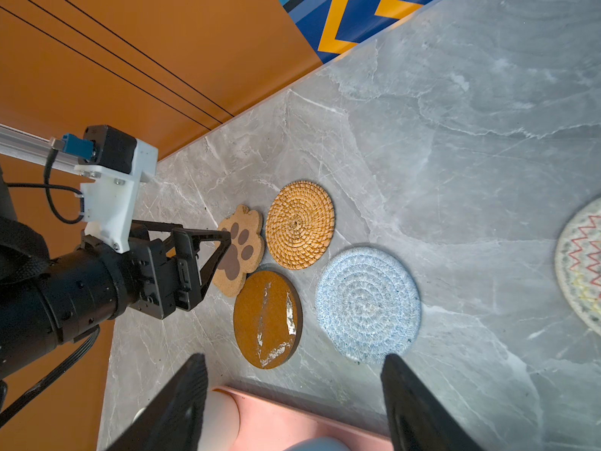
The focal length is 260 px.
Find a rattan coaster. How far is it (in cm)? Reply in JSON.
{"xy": [300, 222], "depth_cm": 32.3}
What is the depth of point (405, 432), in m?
0.079
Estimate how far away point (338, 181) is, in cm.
30.8
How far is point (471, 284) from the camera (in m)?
0.210
